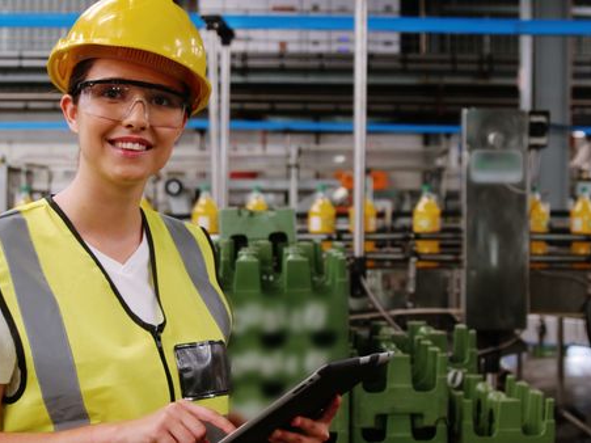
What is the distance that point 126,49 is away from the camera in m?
1.00

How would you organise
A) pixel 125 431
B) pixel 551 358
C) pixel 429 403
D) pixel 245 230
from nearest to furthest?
pixel 125 431
pixel 429 403
pixel 245 230
pixel 551 358

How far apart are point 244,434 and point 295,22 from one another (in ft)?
11.5

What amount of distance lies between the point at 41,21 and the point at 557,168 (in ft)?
14.4

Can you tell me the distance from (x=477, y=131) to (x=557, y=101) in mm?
2934

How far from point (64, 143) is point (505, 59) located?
762cm

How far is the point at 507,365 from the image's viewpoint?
617 cm

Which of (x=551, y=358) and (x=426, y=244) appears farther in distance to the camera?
(x=551, y=358)

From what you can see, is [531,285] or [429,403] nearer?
[429,403]

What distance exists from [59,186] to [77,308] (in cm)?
711

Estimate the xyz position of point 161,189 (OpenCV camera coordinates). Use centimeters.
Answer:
(-164, -39, 770)

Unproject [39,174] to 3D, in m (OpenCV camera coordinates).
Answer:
(-3.10, -0.57, 7.66)

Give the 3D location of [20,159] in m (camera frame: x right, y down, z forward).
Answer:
(-3.69, -0.84, 8.47)

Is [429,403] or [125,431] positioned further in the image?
[429,403]

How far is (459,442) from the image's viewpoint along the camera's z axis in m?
1.90

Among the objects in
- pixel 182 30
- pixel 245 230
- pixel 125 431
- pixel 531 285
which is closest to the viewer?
pixel 125 431

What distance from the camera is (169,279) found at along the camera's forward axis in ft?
3.60

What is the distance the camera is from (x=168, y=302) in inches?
41.9

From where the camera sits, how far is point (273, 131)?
36.3ft

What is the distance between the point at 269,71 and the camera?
7643 mm

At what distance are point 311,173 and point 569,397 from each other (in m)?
5.12

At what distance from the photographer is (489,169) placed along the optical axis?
122 inches

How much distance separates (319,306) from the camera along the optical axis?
5.97 feet
